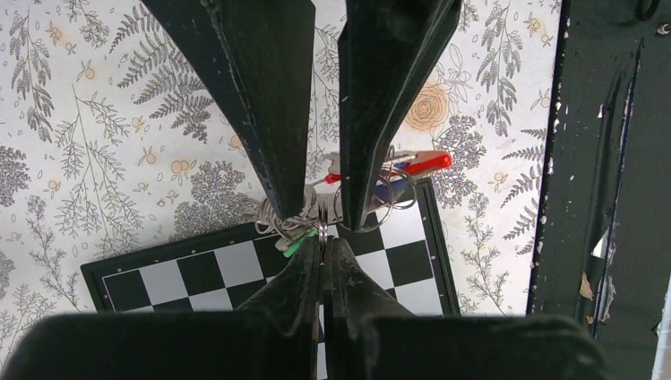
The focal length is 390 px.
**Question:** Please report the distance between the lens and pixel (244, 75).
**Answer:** The camera is 8.9 centimetres from pixel (244, 75).

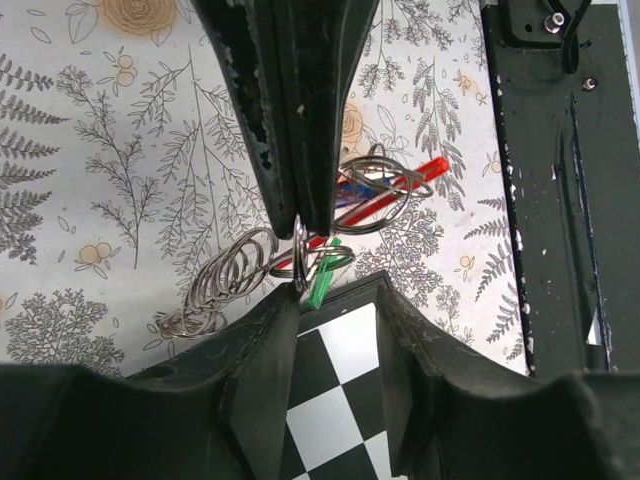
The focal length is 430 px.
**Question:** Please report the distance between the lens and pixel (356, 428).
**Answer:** The camera is 24.4 centimetres from pixel (356, 428).

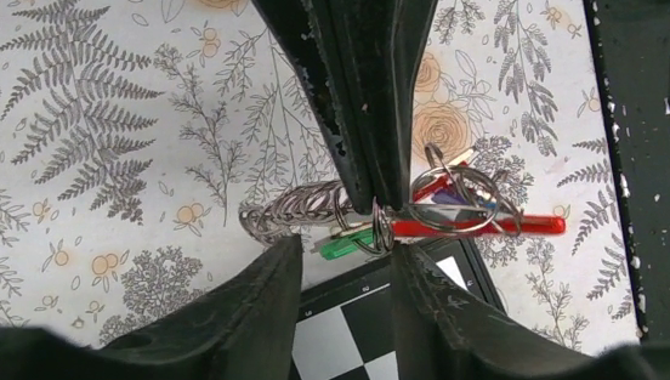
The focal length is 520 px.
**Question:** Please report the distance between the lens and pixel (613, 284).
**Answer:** The camera is 31.9 centimetres from pixel (613, 284).

